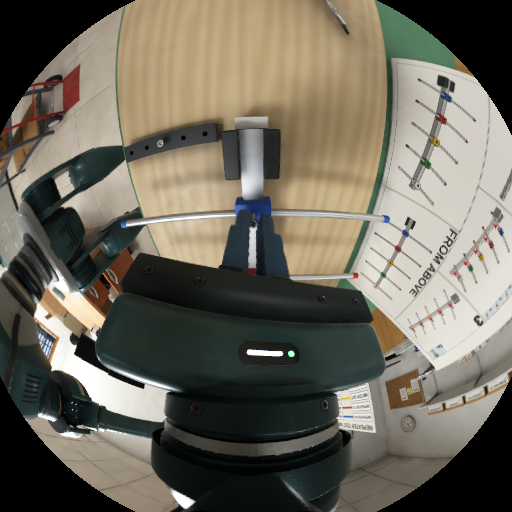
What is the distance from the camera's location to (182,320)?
4.6 centimetres

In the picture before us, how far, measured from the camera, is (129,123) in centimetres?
12.6

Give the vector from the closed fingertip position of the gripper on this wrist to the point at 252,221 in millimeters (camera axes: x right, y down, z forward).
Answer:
(-1, 1, -6)

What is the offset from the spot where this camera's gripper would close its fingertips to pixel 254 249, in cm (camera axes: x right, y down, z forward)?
(0.0, 2.3, 5.3)

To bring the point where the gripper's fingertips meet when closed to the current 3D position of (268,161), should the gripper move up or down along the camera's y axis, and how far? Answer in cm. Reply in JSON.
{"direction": "up", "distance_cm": 4.8}

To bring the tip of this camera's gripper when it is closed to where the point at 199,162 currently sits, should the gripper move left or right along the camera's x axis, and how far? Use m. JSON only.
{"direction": "left", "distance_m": 0.066}

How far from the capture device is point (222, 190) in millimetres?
203

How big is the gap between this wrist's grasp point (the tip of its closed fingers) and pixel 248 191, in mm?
32

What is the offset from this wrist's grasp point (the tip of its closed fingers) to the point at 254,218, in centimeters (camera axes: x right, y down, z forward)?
(0.1, -0.2, -0.5)

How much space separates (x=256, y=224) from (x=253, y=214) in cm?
1.5

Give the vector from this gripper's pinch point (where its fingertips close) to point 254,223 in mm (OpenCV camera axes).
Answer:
(1, 2, -1)

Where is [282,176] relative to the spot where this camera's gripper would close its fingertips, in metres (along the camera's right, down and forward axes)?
(0.035, -0.066, 0.041)

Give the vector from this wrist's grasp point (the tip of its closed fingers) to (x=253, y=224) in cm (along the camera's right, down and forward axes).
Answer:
(0.0, 0.3, -0.1)

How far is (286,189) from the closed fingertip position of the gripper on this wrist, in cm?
8.5

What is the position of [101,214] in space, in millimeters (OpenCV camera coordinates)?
(-1439, -386, 1092)

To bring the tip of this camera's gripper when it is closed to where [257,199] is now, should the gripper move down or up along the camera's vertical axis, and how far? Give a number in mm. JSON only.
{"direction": "up", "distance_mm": 25}

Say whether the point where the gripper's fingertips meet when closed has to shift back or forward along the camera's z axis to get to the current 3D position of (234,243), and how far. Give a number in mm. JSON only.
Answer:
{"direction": "back", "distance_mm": 48}

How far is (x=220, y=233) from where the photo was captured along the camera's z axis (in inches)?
9.70
